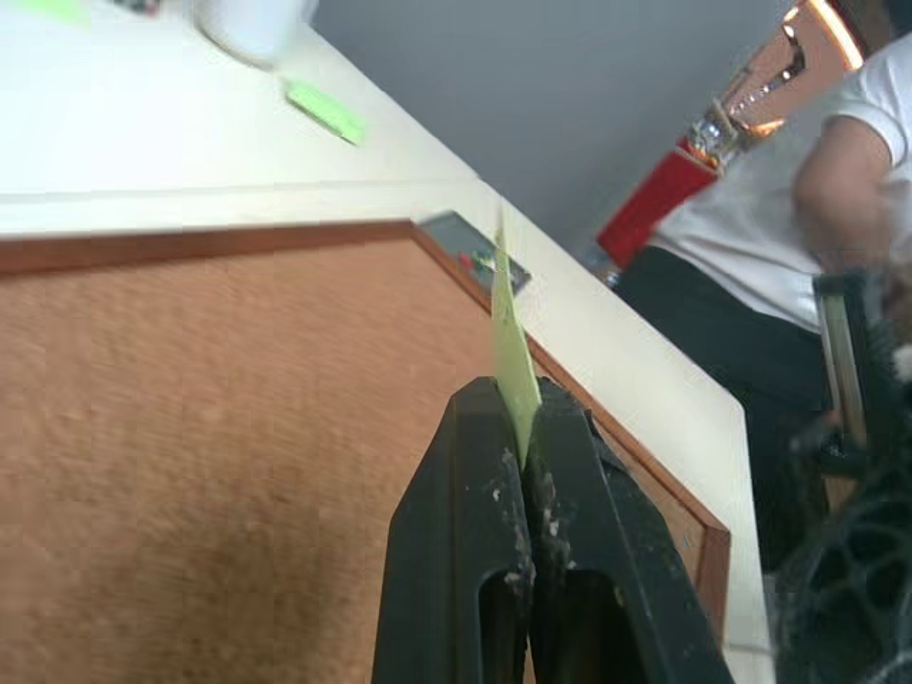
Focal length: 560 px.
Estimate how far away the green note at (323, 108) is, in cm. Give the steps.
Physical size ≈ 8.1 cm
Endpoints: (286, 82), (363, 136)
Size in the image = sqrt((363 - 286)^2 + (136 - 82)^2) = 94 px
Depth = focal length * physical size / size in the image = 560 * 8.1 / 94 = 48.3 cm
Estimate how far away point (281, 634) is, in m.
0.144
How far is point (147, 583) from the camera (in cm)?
13.5
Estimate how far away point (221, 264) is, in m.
0.238
